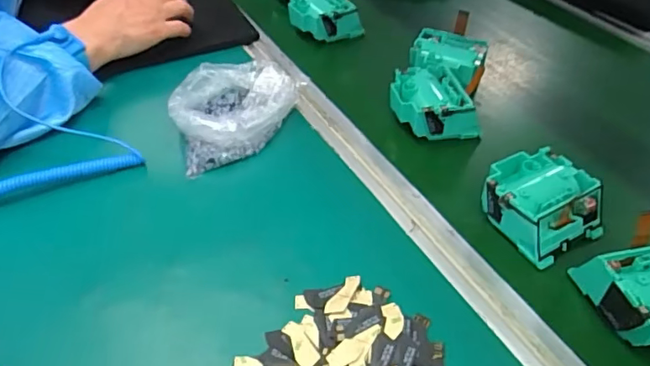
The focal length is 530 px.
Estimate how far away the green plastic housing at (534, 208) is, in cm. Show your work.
Opposite edges: (511, 154), (595, 239)
True size ≈ 9.5 cm
Size in the image = √((595 - 511)² + (239 - 154)²) = 120 px
Distance from the camera = focal length × true size / size in the image = 530 × 9.5 / 120 = 42.0 cm
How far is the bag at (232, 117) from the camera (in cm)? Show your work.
Opposite edges: (168, 101), (296, 101)
True size ≈ 12.3 cm
Size in the image = 296 - 168 = 128 px
Distance from the camera = focal length × true size / size in the image = 530 × 12.3 / 128 = 50.9 cm
